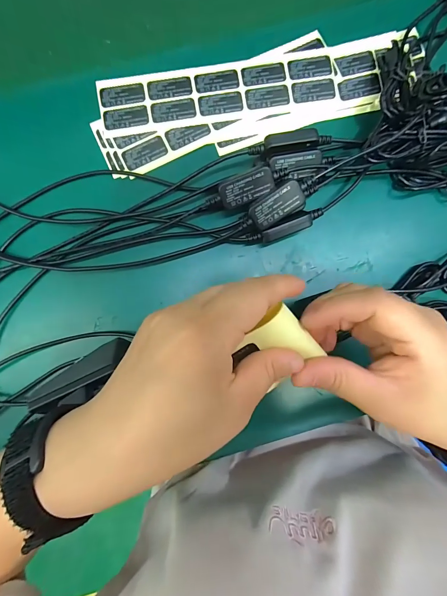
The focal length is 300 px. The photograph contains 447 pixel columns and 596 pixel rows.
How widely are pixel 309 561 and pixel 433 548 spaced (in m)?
0.059

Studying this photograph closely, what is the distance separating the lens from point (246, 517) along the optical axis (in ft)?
0.563

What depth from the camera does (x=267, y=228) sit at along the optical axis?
23.7 centimetres

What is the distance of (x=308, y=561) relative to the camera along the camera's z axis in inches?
5.92

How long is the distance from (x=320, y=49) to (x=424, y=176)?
0.143m

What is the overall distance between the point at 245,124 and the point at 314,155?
7.0 cm

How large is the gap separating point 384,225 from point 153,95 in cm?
23.1

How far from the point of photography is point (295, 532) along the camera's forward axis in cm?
16.4

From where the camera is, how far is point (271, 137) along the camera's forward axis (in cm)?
23.0

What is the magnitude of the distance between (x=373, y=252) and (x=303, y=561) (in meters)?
0.225

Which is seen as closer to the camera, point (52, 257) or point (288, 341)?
point (288, 341)

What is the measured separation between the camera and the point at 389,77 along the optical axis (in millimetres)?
242

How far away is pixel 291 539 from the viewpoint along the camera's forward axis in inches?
6.28

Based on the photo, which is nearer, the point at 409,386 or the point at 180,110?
the point at 409,386

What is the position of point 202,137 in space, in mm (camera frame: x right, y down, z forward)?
(-18, -137, 258)

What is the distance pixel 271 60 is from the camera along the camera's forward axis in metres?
0.260

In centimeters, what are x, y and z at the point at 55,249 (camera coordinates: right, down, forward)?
(-14.0, -4.0, 25.0)

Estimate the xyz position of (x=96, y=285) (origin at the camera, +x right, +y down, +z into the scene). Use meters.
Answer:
(-0.121, -0.012, 0.285)

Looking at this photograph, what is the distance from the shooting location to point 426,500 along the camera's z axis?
0.548 ft

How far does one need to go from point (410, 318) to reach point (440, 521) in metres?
0.104

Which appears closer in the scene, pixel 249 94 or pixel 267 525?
pixel 267 525
